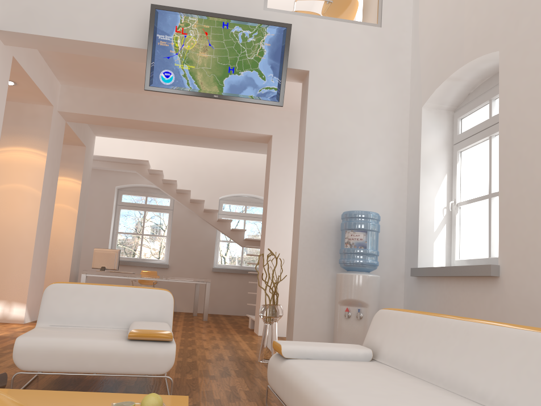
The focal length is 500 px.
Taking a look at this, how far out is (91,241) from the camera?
10861 millimetres

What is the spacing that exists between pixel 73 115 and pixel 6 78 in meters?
2.10

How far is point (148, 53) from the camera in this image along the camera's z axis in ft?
16.1

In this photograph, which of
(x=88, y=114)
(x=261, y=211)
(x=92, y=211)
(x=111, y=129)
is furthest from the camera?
(x=261, y=211)

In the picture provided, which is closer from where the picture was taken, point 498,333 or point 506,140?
point 498,333

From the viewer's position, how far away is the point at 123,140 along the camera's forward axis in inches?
444

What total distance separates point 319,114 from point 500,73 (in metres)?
1.90

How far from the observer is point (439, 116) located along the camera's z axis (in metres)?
5.14

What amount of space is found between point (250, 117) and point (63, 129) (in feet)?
9.35

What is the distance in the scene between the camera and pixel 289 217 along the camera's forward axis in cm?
757

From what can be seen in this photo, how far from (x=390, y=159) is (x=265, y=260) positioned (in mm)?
2810

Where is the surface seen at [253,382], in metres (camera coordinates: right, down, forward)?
(-0.13, 1.37, 3.81)

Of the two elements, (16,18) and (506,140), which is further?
(16,18)

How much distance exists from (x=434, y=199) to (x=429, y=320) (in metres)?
2.71

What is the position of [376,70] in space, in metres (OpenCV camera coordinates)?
(1.14, -1.43, 5.44)

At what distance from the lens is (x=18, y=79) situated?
20.2 feet

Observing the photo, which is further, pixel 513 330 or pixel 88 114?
pixel 88 114

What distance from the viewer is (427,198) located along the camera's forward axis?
4.99 m

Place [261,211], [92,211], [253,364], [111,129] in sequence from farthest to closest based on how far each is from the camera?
1. [261,211]
2. [92,211]
3. [111,129]
4. [253,364]

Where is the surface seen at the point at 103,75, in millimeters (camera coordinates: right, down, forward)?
(-2279, -1735, 6893)

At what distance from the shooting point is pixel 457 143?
499 cm

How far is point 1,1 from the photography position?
492 centimetres

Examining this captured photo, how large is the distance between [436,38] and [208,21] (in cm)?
223
